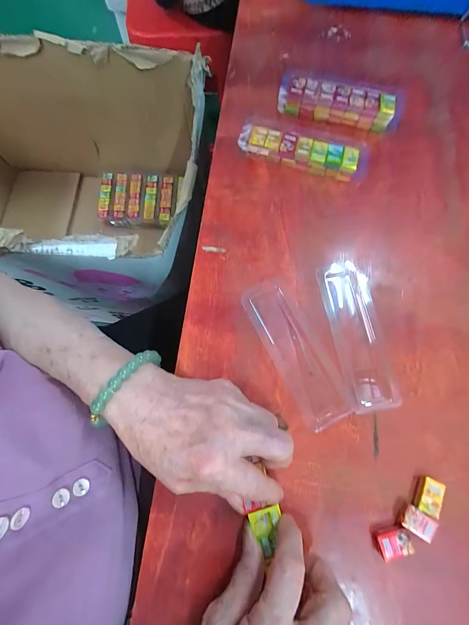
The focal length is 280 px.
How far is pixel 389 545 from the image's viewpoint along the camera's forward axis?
0.211m

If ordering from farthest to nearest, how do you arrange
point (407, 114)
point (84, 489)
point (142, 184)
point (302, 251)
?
point (142, 184) > point (407, 114) > point (302, 251) > point (84, 489)

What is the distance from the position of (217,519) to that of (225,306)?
0.180 meters

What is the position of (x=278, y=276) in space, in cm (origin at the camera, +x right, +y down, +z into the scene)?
(4.4, -3.6, 27.4)

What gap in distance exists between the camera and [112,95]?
1.759 ft

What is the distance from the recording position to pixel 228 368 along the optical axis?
0.251m

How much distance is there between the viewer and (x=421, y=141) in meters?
0.323

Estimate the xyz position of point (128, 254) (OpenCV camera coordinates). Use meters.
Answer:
(-0.133, -0.074, 0.346)

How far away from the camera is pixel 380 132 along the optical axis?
1.059 ft

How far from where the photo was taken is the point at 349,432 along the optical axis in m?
0.235

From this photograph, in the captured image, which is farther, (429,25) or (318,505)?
(429,25)

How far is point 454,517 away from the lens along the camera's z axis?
220 mm

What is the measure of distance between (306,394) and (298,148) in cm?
25.5

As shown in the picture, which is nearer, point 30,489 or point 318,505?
point 30,489

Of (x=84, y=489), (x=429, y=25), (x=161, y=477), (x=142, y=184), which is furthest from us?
(x=142, y=184)

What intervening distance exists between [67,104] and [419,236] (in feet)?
2.273

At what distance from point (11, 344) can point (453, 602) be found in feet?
1.313

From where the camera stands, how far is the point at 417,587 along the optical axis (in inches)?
8.15

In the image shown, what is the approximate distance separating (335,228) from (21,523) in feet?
1.164

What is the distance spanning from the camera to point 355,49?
0.373 metres

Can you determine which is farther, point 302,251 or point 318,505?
point 302,251

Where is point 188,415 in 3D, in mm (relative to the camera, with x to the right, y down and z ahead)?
(-33, 73, 196)

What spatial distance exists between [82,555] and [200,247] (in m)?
0.271
